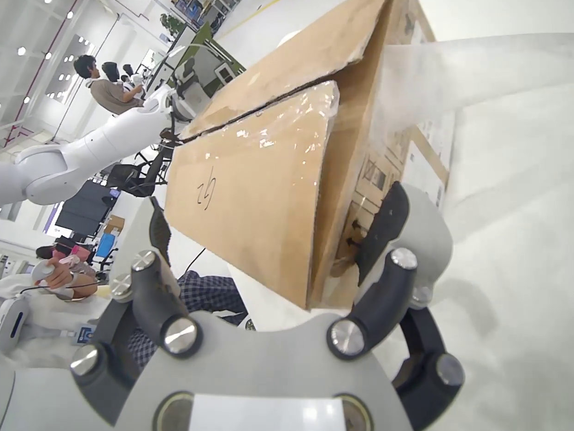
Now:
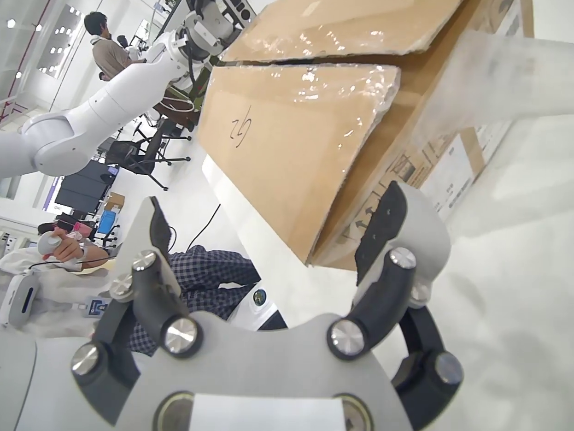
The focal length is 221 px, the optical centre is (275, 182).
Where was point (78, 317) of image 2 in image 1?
[66, 345]
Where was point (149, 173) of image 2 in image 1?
[149, 196]
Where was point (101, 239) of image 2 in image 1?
[99, 263]
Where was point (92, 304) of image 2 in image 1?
[81, 331]
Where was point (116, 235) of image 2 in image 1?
[114, 258]
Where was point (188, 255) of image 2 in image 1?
[181, 281]
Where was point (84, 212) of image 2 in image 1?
[84, 235]
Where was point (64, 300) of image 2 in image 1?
[53, 327]
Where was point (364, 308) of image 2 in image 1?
on the gripper
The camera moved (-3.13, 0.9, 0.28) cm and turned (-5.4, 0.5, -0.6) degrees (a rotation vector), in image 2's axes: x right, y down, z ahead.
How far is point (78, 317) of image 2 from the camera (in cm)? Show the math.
In image 1: (66, 345)
Lens distortion: too large to triangulate
Depth ~ 68.4 cm
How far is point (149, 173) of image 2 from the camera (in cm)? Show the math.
In image 1: (149, 196)
Lens distortion: small
Corrected for the turn = (149, 196) rotated by (5.4, -0.5, 0.6) degrees = (147, 174)
Parallax in x = 147 - 149 = -2 px, too small to triangulate
Depth ~ 248.8 cm
